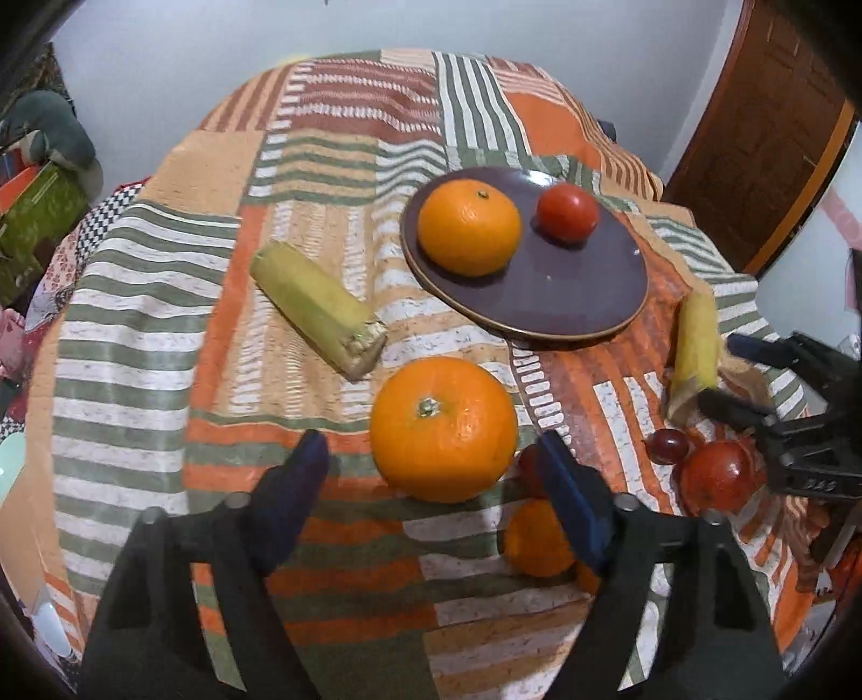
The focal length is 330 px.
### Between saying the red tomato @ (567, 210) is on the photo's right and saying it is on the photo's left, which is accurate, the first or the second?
the first

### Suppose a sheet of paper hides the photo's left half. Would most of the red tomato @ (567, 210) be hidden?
no

